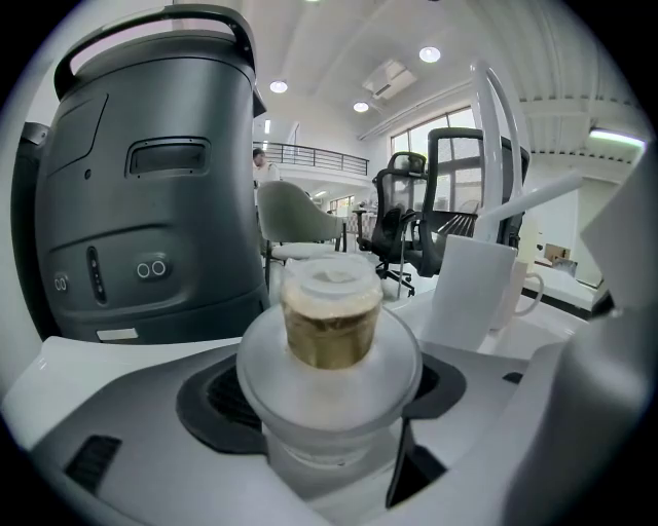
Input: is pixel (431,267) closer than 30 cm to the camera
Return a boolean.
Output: false
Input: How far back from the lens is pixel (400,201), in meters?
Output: approximately 0.964 m
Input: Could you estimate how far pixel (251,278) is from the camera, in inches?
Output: approximately 10.4 in
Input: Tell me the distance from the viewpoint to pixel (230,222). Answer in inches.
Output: approximately 8.6 in
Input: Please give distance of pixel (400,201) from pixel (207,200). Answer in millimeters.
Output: approximately 1082 mm
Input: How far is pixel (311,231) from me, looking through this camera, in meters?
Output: approximately 0.657 m
